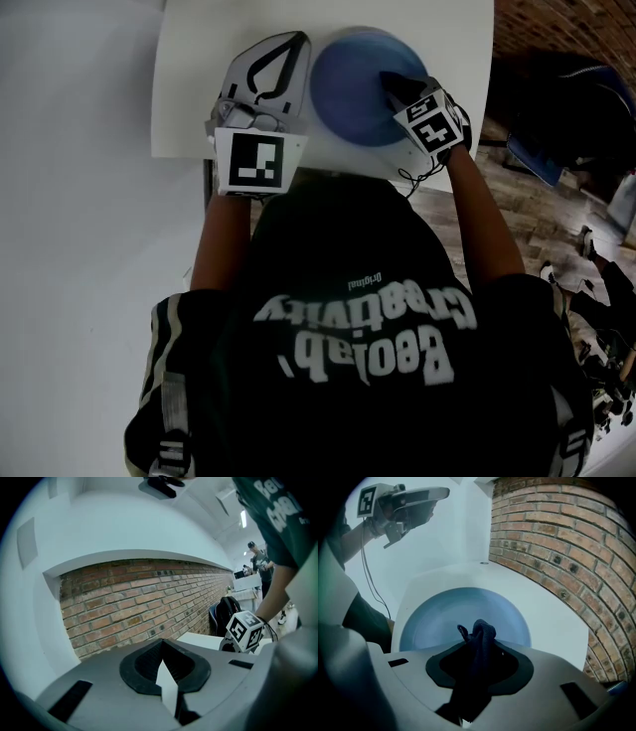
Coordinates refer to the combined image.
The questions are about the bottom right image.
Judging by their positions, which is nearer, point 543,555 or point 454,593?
point 454,593

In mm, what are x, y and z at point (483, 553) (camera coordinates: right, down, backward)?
(36, -413, -564)

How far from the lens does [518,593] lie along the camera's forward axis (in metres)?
0.257

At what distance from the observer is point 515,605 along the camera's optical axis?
215 millimetres

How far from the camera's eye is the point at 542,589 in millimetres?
293

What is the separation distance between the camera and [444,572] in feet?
1.300

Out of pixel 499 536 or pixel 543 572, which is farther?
pixel 499 536

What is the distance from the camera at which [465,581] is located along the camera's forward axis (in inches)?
12.24

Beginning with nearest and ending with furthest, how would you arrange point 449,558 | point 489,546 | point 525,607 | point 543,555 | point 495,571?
point 525,607
point 543,555
point 495,571
point 449,558
point 489,546

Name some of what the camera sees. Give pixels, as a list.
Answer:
- dark cloth [481, 630]

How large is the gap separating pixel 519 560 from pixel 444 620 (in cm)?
47.6

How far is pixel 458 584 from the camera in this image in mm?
290

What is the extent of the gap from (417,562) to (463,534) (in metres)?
0.380

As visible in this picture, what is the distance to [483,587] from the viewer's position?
0.279 m

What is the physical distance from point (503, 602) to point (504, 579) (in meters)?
0.186

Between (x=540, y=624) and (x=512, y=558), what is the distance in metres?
0.419

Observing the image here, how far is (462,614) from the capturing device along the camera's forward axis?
7.27 inches

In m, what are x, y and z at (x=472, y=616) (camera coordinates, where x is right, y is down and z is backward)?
(-0.016, 0.034, -0.182)
